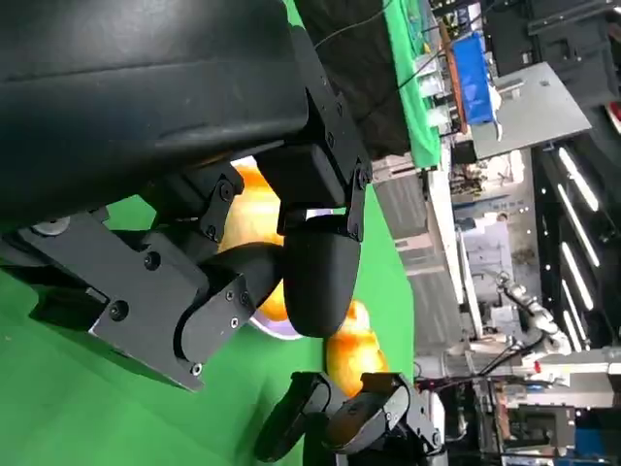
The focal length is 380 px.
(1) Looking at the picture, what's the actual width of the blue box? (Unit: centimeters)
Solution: 8.0 cm.
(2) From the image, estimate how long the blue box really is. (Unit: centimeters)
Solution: 24.2 cm.
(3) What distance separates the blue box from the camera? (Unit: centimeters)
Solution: 107.4 cm.
